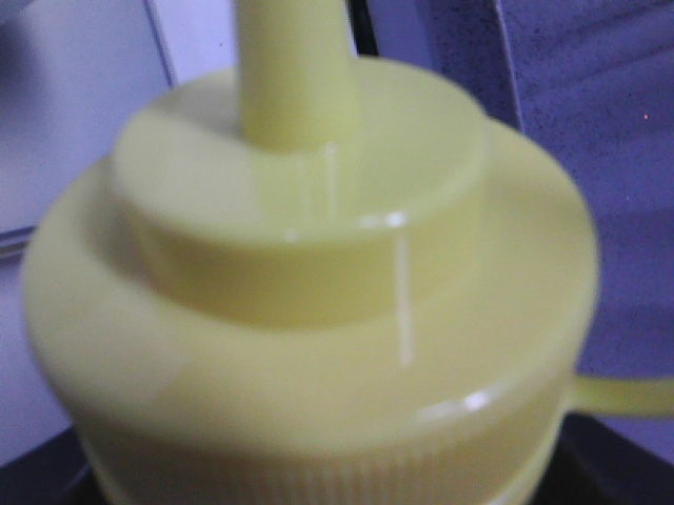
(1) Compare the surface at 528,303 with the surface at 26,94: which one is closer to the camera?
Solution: surface at 528,303
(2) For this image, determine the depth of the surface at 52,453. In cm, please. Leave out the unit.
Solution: 6.3
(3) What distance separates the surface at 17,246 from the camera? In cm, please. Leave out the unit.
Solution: 15.7
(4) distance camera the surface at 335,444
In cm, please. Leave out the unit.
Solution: 5.1
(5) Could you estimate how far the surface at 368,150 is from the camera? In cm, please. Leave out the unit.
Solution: 6.4
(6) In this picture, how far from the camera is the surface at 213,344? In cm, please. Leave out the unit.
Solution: 5.6
